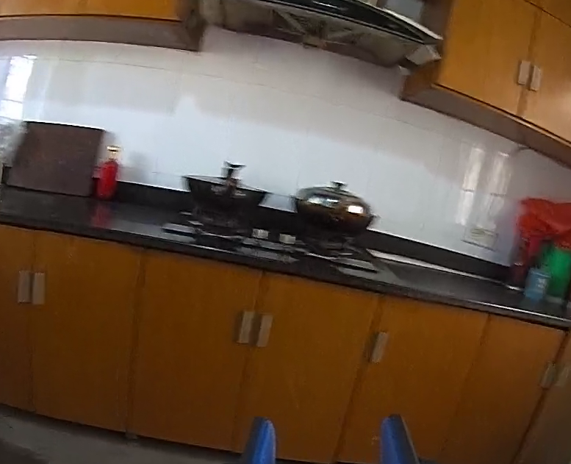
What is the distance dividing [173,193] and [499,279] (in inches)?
61.67

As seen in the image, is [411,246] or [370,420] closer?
[370,420]

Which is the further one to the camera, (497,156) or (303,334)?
(497,156)

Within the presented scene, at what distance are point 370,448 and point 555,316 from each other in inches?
34.89

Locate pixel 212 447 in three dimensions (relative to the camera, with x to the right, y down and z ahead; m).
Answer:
(-0.270, 0.741, 1.444)

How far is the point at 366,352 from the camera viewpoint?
4.703 ft

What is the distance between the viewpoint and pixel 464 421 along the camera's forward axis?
4.934 ft

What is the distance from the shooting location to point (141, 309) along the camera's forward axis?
1.358m

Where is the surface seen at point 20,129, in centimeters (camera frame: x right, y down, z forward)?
(-117.8, -50.7, 174.1)

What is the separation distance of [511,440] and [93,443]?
5.390 feet

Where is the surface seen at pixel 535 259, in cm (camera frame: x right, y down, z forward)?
(115.4, 8.8, 187.6)

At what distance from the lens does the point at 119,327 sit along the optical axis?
53.58 inches

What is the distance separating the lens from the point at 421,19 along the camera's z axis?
72.24 inches

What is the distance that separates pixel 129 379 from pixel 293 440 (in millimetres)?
609

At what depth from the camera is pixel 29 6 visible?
1.398 m

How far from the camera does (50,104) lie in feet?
5.936

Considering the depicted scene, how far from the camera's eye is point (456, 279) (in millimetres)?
1764

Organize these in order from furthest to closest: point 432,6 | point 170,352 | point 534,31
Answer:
1. point 432,6
2. point 534,31
3. point 170,352

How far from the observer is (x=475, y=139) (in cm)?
196.8

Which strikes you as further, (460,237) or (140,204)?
(460,237)

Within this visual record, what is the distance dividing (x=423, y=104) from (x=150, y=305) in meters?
1.396

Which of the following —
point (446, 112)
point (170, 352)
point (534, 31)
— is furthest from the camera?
point (446, 112)

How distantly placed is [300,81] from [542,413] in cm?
172.4
